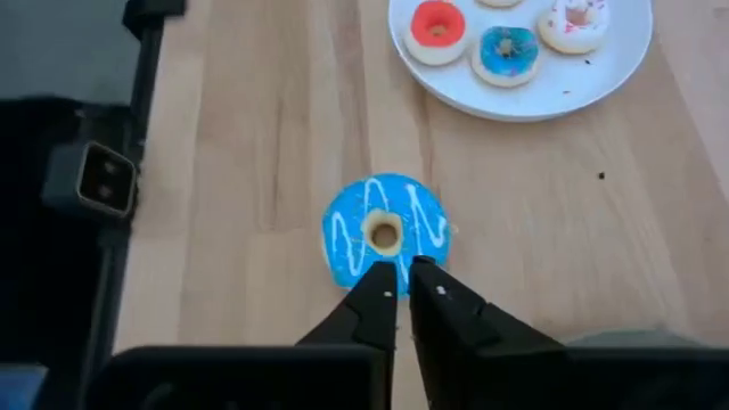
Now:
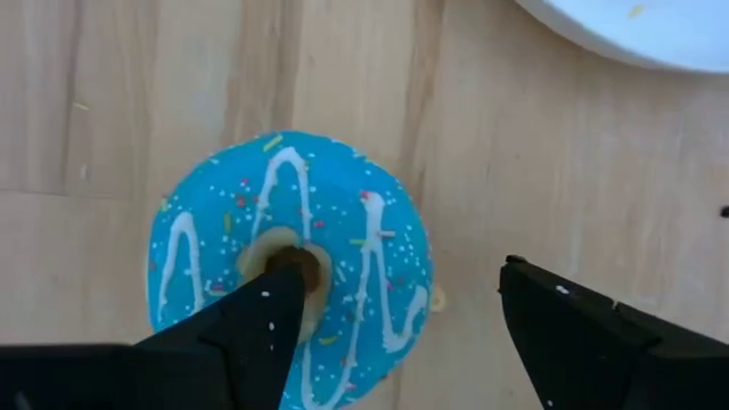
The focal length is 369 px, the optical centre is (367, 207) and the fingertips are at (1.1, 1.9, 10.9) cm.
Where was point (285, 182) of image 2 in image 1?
[373, 190]
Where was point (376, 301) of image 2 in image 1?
[423, 225]
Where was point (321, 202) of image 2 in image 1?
[389, 193]
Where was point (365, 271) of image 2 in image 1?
[415, 214]
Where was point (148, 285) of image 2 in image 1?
[326, 246]
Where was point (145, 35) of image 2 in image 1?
[304, 157]
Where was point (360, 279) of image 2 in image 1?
[414, 219]
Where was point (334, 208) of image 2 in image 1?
[395, 195]
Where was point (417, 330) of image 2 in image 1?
[447, 238]
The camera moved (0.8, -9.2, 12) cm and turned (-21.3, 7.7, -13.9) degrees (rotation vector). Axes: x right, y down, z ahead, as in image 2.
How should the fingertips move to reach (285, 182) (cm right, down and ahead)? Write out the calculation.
Same point in image 1: (373, 190)
Lens distortion: small
Without the rotation = (373, 190) rotated by (21.3, -7.7, 13.9) degrees = (344, 40)
Shift in y = 40 - 182 = -142 px
Pixels from centre = 40 - 207 = -167 px
Depth = (focal length * move down - pixels from centre * move ahead) / shift = (369 * (-9.2) - (-167) * 12) / (-142) = (-3394.8 - (-2004)) / (-142) = -1390.8 / (-142) = 9.8 cm
Right of the camera = (x - centre x) * depth / focal length = (285 - 367) * 9.8 / 369 = -2.2 cm
Down from the camera = (y - centre y) * depth / focal length = (182 - 207) * 9.8 / 369 = -0.7 cm
Offset = (right, down, depth) - fingertips = (-2.2, -0.7, 9.8) - (1.1, 1.9, 10.9) = (-3.3, -2.6, -1.1) cm
Is that point where the fingertips would close? no
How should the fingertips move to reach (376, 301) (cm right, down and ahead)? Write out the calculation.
Same point in image 1: (423, 225)
Lens distortion: small
Without the rotation = (423, 225) rotated by (21.3, -7.7, 13.9) degrees = (385, 93)
Shift in y = 93 - 301 = -208 px
Pixels from centre = 93 - 207 = -114 px
Depth = (focal length * move down - pixels from centre * move ahead) / shift = (369 * (-9.2) - (-114) * 12) / (-208) = (-3394.8 - (-1368)) / (-208) = -2026.8 / (-208) = 9.7 cm
Right of the camera = (x - centre x) * depth / focal length = (376 - 367) * 9.7 / 369 = 0.2 cm
Down from the camera = (y - centre y) * depth / focal length = (301 - 207) * 9.7 / 369 = 2.5 cm
Offset = (right, down, depth) - fingertips = (0.2, 2.5, 9.7) - (1.1, 1.9, 10.9) = (-0.9, 0.6, -1.2) cm
Is that point where the fingertips would close? yes
